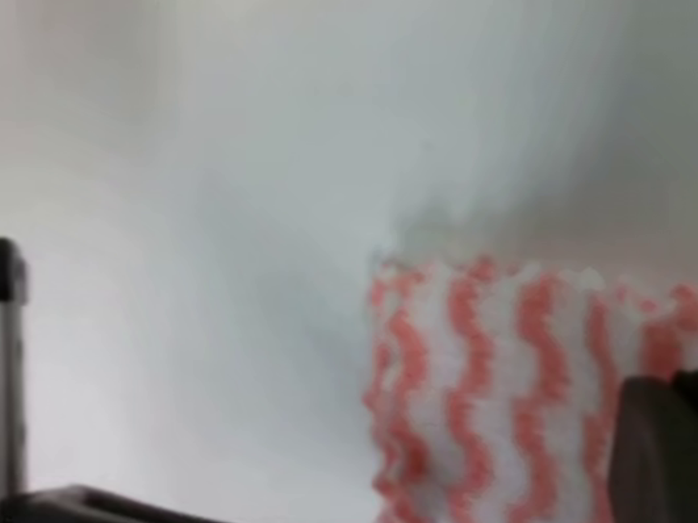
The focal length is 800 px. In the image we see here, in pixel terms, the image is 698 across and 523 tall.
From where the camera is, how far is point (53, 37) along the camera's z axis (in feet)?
0.729

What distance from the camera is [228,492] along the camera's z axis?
8.36 inches

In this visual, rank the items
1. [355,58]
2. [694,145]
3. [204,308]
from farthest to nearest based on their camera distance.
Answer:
[204,308] → [355,58] → [694,145]

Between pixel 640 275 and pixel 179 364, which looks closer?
pixel 640 275

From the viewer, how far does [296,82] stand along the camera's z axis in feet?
0.590

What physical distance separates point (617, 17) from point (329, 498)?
0.124 m

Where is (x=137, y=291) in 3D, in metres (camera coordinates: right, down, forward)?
(-0.058, 0.008, 0.220)

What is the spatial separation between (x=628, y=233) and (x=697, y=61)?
0.102ft

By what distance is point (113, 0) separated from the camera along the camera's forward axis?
0.207 meters

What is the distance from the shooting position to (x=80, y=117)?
8.71 inches

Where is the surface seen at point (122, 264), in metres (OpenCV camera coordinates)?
(-0.062, 0.001, 0.222)

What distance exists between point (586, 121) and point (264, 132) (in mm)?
75

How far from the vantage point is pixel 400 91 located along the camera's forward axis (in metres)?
0.166

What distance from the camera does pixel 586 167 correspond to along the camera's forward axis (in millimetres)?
147

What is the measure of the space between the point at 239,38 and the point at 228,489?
115mm

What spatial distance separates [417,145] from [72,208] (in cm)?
11.3

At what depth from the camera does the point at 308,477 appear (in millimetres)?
195

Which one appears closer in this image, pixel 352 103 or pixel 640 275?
pixel 640 275

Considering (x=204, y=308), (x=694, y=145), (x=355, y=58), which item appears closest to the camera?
(x=694, y=145)

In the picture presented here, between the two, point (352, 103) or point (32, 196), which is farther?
point (32, 196)

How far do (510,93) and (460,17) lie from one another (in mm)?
18

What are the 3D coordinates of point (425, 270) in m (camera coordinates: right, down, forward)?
(0.016, 0.002, 0.167)

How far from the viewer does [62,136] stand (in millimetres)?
227
